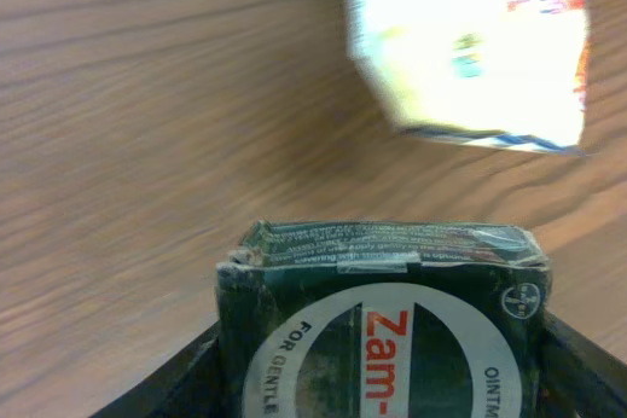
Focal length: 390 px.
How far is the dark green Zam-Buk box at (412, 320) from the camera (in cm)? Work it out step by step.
Actual span ≈ 5.8 cm
Opposite edges: (220, 320), (543, 320)
Span in the image = 543 − 220 = 323 px
Depth = focal length × actual span / span in the image = 390 × 5.8 / 323 = 7.0 cm
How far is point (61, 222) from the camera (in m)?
0.20
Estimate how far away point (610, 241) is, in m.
0.24
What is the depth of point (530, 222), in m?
0.23
